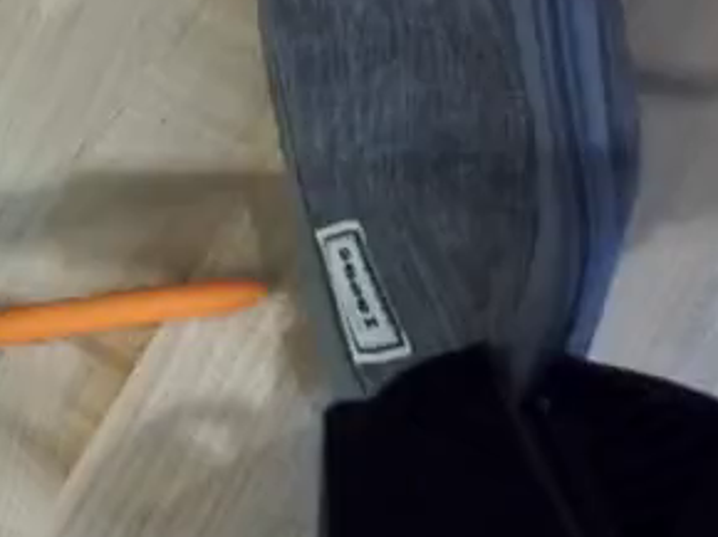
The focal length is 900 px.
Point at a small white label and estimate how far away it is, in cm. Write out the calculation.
Pixel: (375, 337)
Edge pixels: (338, 222), (383, 359)
Size in pixels = √((383 - 338)² + (359 - 222)²) = 144 px
Physical size ≈ 3.8 cm
Distance from the camera = focal length · physical size / size in pixels = 900 · 3.8 / 144 = 23.8 cm
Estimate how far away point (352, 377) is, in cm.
25.2
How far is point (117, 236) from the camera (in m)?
0.27
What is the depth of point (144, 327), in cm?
26.8
